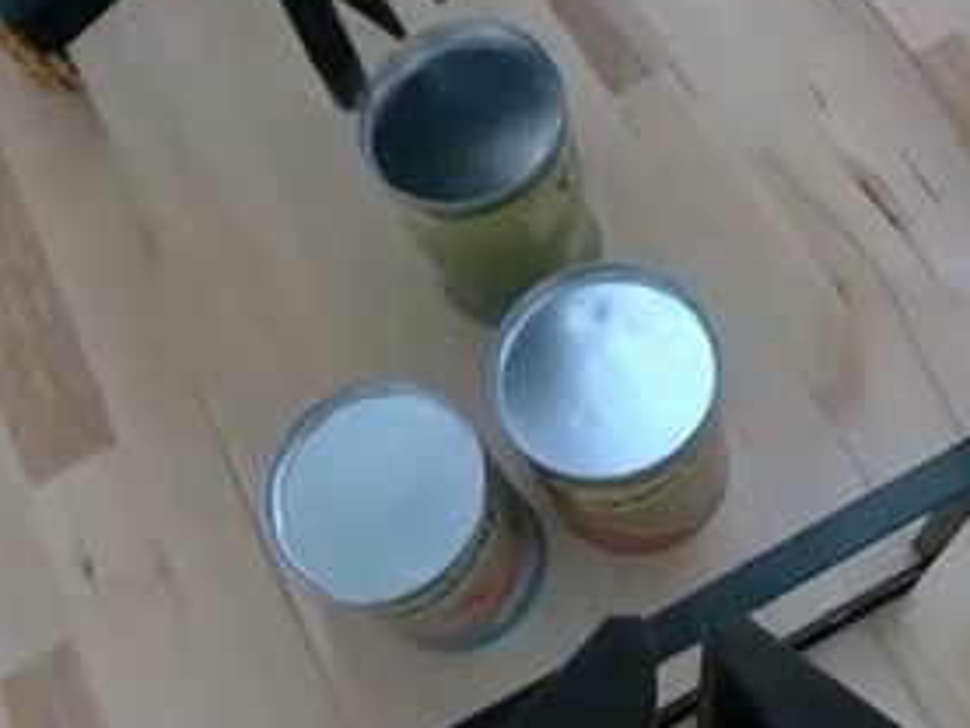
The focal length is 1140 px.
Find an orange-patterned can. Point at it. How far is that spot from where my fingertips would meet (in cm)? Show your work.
Where the fingertips would meet: at (684, 667), depth ≈ 10.9 cm
Orange-patterned can: at (607, 351), depth ≈ 33.6 cm
Forward = object depth − fingertip depth = 33.6 − 10.9 = 22.7 cm
Right of the fingertips ≈ -0.1 cm
Down from the fingertips ≈ -5.4 cm
Total distance = √(forward² + right² + down²) = √(22.7² + (-0.1)² + (-5.4)²) = 23.3 cm
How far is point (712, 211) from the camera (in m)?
0.496
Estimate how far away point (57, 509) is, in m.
0.506
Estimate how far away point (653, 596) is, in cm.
41.3
